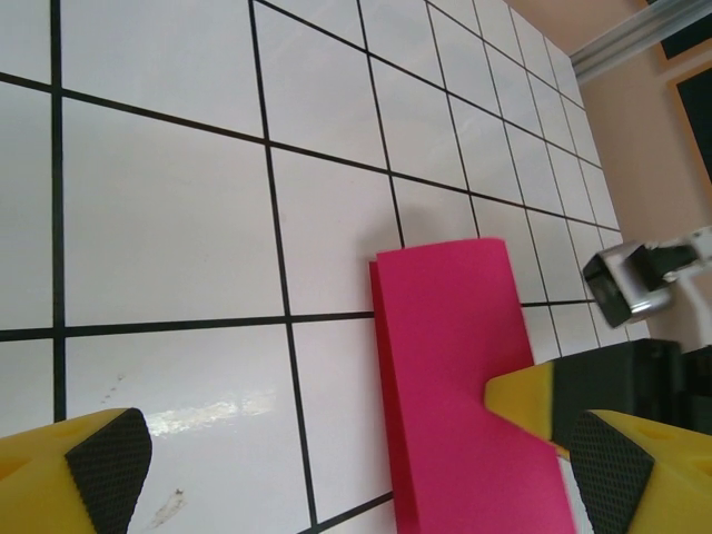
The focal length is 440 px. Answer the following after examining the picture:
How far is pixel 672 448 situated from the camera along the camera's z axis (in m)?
0.072

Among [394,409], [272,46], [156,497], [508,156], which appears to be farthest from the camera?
[508,156]

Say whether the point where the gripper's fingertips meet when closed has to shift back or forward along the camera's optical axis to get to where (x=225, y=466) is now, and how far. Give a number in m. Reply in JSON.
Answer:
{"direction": "forward", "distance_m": 0.092}

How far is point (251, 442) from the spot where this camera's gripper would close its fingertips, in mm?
121

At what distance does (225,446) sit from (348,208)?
15.4 centimetres

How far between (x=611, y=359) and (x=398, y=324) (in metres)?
0.104

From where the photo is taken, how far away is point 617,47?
0.703 meters

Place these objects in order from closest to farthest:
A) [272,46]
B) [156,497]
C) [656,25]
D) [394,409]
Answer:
[156,497] < [394,409] < [272,46] < [656,25]

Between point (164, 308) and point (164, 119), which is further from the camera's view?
point (164, 119)

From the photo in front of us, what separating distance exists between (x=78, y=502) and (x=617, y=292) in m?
0.260

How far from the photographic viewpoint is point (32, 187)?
6.52 inches

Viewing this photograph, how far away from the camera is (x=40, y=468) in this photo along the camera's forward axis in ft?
0.219

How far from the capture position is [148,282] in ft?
0.606

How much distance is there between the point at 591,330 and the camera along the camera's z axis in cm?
48.0

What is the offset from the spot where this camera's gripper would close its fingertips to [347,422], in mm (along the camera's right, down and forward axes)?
(-5, 47, 140)

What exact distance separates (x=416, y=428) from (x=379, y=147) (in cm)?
19.1

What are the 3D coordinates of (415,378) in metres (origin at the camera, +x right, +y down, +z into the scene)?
(0.033, 0.058, 0.234)

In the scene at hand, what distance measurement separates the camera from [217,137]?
226 millimetres

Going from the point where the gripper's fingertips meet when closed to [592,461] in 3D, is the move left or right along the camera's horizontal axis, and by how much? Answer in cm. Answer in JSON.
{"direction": "right", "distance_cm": 4.6}

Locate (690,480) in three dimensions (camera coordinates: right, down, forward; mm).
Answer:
(49, 31, 63)

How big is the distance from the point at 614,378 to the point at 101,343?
211mm

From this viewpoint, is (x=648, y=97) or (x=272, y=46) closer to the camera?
(x=272, y=46)

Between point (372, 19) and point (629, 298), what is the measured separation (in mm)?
279

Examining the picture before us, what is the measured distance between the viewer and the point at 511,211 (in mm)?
424

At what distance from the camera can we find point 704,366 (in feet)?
0.626

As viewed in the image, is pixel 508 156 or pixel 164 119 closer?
pixel 164 119

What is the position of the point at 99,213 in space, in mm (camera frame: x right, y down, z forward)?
(-104, -23, 179)
